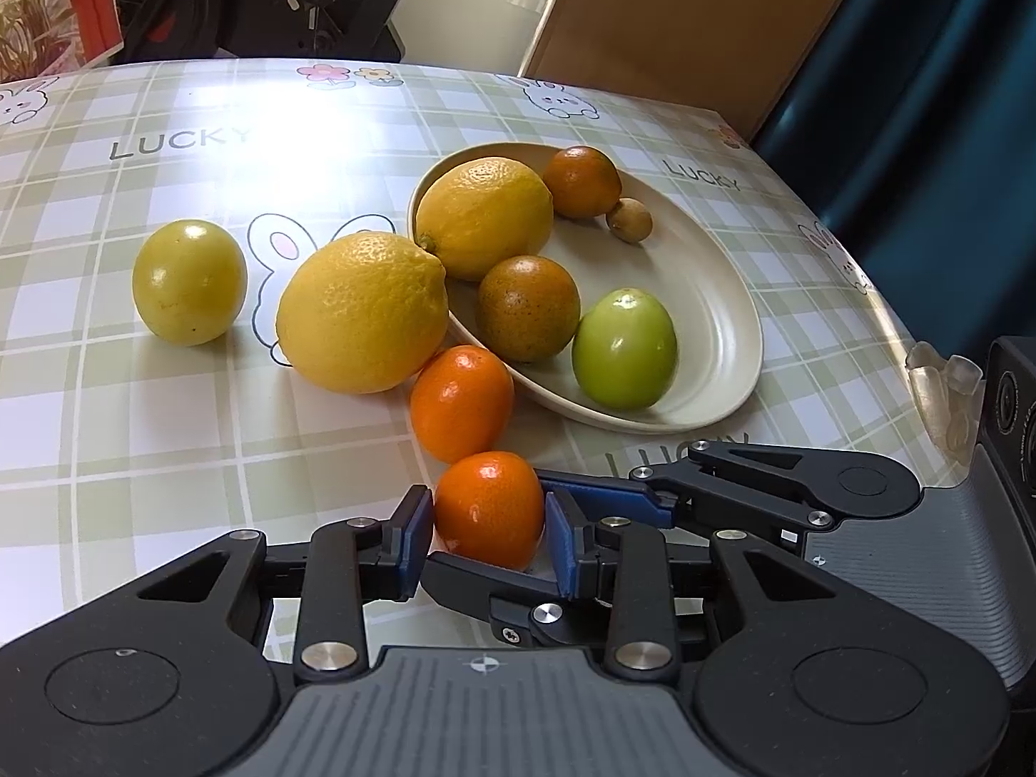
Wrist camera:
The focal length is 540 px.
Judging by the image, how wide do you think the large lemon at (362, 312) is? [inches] That'd be about 2.3in.
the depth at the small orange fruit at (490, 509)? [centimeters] Maybe 14.6cm.
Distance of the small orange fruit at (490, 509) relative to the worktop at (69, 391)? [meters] Close to 0.164m.
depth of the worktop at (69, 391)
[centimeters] Close to 15.9cm.
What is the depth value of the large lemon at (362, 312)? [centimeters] About 16.0cm from the camera.
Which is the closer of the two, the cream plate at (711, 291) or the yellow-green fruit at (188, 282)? I'd say the yellow-green fruit.
